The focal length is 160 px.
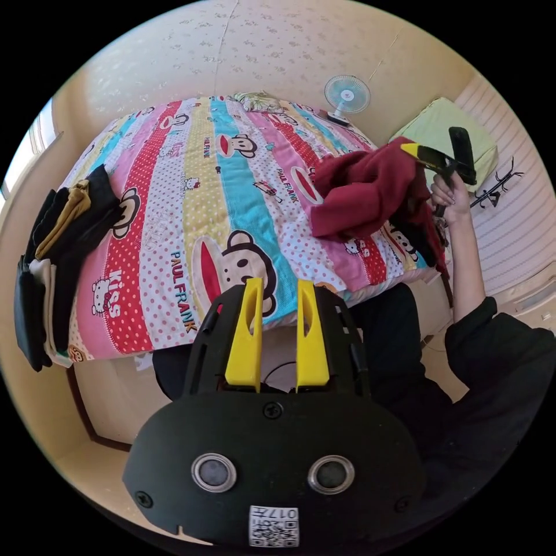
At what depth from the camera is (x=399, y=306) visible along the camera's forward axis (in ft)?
1.691

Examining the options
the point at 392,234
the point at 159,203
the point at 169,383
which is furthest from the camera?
the point at 392,234

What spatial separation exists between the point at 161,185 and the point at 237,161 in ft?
0.985

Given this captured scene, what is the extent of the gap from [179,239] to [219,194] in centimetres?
19.2

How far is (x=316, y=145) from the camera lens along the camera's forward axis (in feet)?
2.334

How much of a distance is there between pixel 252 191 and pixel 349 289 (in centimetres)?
43.1

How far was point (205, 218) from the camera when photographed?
398 mm

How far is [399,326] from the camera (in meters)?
0.479

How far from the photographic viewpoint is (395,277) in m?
0.524

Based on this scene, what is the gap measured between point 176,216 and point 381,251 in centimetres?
67.9

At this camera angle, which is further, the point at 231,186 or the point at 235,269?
the point at 231,186

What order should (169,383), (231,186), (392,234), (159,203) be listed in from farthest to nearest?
(392,234)
(231,186)
(159,203)
(169,383)

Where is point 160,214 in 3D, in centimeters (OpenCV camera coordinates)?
(-34.1, -19.7, 37.0)

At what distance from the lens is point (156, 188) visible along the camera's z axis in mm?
396

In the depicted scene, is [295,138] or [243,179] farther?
[295,138]

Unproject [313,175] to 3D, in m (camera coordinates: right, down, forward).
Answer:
(0.141, -0.445, 0.582)

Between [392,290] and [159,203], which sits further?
[392,290]

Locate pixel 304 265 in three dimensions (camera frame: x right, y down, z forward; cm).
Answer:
(6.6, -4.7, 42.1)

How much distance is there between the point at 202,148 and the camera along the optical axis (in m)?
0.500

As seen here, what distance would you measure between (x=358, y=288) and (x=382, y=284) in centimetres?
15.0

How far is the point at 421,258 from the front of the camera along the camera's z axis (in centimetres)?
60.2

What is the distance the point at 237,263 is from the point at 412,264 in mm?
707

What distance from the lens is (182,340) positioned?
308mm
